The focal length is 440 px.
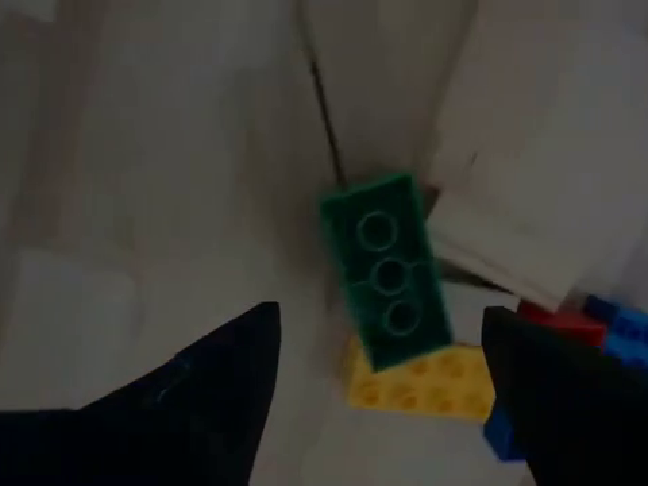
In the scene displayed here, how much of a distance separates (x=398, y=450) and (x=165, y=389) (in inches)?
6.80

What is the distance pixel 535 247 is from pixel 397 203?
74mm

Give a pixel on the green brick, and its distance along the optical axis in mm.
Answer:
(385, 270), 146 mm

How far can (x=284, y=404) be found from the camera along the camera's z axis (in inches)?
7.62

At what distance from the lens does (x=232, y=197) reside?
17.0 cm

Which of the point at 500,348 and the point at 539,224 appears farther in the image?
the point at 539,224

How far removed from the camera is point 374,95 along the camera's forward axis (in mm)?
166

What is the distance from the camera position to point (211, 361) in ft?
0.241

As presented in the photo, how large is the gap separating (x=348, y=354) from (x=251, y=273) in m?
0.054

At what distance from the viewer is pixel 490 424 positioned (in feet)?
0.649

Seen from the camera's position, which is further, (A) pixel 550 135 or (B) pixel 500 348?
(A) pixel 550 135

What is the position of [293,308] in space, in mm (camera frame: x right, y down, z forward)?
(-12, 27, 184)

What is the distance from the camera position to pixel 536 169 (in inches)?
7.12

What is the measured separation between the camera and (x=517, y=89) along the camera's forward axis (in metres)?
0.172

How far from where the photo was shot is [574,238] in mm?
190

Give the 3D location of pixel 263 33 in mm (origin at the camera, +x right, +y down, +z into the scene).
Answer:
(-21, -75, 158)

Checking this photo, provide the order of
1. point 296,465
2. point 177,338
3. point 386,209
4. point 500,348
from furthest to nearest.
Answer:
1. point 296,465
2. point 177,338
3. point 386,209
4. point 500,348

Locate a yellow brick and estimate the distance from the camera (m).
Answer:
(429, 382), 0.176 m

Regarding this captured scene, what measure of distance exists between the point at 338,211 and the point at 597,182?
12.5cm
